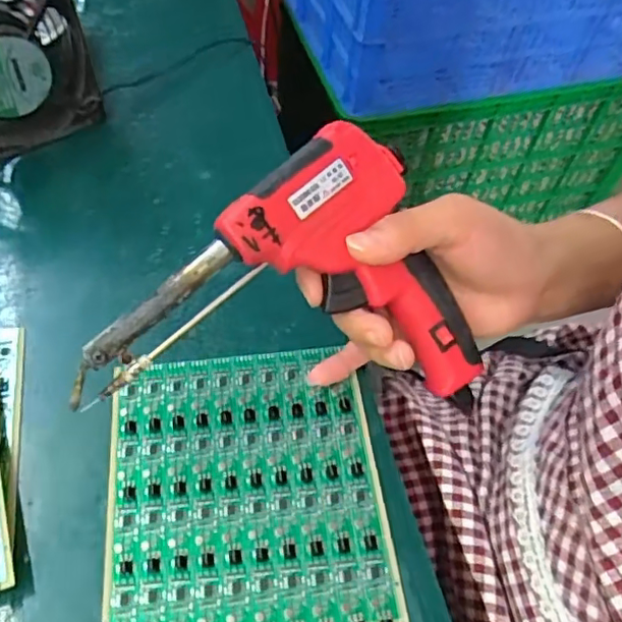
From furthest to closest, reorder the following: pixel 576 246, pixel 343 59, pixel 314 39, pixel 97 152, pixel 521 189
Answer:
pixel 521 189 → pixel 314 39 → pixel 343 59 → pixel 97 152 → pixel 576 246

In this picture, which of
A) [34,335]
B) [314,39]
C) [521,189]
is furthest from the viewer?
[521,189]

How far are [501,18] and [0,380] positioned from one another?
898 mm

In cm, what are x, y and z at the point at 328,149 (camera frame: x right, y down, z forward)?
(0.7, -7.7, 28.7)

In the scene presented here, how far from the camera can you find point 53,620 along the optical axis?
275 millimetres

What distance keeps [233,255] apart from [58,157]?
25.1cm

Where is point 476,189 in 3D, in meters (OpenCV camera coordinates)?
(0.328, -0.243, 1.247)

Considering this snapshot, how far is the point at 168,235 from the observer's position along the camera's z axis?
16.44 inches

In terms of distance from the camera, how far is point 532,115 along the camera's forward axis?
1131 mm

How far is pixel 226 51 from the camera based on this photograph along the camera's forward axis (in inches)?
21.12

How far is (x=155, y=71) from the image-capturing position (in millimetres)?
518

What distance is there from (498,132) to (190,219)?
872 mm

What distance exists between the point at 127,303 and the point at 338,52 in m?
0.766

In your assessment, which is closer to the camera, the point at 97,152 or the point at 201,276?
the point at 201,276

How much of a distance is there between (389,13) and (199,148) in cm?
52.9

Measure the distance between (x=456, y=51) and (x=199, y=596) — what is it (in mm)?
922

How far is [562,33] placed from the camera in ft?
3.270

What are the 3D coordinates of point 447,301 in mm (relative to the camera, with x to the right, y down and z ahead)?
(69, -5, 320)

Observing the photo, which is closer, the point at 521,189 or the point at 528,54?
the point at 528,54

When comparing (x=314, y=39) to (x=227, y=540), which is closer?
(x=227, y=540)

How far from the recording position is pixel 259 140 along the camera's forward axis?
1.556ft

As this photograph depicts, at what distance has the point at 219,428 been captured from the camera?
333 millimetres

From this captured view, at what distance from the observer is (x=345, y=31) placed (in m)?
0.950
